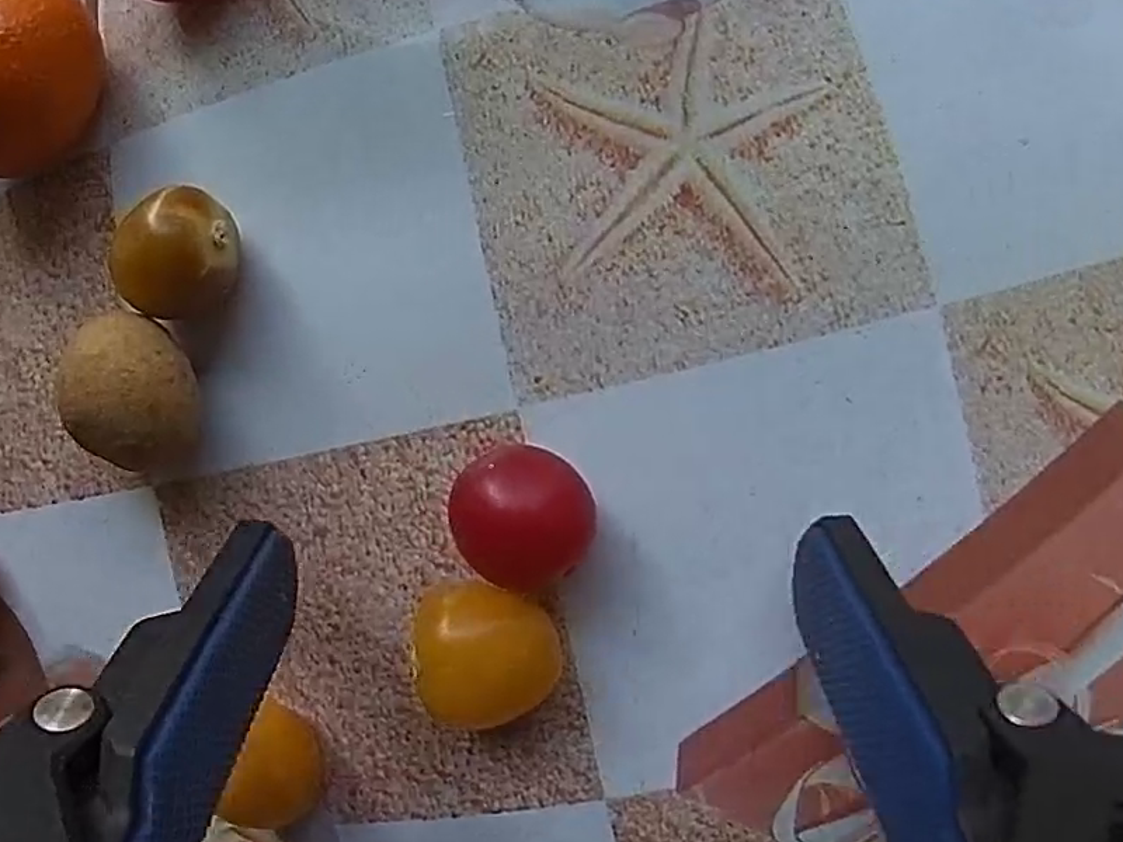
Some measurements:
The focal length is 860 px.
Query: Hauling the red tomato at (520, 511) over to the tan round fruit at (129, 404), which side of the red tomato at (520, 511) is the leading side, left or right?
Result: Left
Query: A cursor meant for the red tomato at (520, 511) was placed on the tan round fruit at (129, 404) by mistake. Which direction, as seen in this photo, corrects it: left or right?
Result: Right
